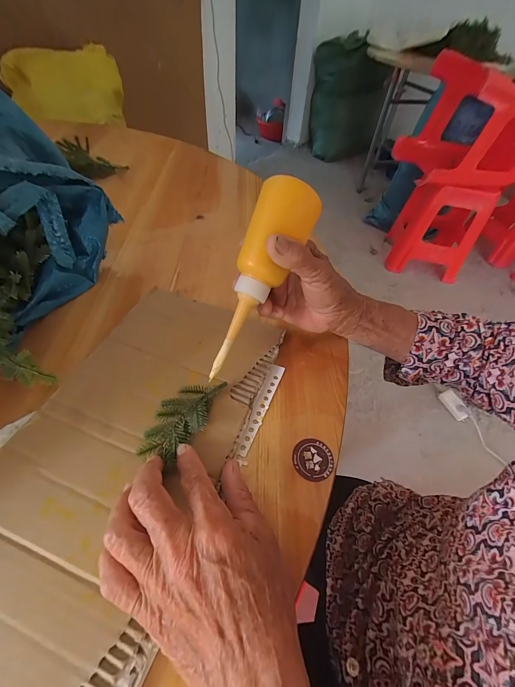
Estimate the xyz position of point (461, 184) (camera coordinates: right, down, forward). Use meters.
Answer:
(0.763, -0.592, 1.076)

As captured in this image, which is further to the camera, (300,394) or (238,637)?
(300,394)

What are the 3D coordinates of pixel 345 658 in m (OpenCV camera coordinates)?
(0.088, 0.316, 0.289)

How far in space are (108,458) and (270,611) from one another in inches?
6.08

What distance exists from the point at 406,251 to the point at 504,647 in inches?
58.29

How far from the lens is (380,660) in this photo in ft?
0.868

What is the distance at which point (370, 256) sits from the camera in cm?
151.0

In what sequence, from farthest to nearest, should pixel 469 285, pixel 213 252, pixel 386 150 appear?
1. pixel 386 150
2. pixel 469 285
3. pixel 213 252

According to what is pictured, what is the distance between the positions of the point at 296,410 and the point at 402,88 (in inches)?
68.13

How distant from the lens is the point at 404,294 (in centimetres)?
143.9

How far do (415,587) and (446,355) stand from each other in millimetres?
219

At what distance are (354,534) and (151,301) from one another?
0.387 m

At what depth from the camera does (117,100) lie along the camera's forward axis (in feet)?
3.534

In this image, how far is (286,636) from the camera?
0.150 metres

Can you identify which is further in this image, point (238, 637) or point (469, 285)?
point (469, 285)

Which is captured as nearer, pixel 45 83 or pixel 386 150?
pixel 45 83

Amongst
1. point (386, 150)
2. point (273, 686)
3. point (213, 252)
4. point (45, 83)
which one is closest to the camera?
point (273, 686)

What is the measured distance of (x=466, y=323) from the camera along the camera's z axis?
309 mm

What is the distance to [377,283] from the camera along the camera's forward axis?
142.4 centimetres

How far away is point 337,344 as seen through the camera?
1.038ft

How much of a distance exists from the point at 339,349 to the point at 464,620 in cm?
22.3

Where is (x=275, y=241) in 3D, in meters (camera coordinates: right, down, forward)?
(0.014, -0.079, 0.223)

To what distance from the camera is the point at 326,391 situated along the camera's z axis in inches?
11.08
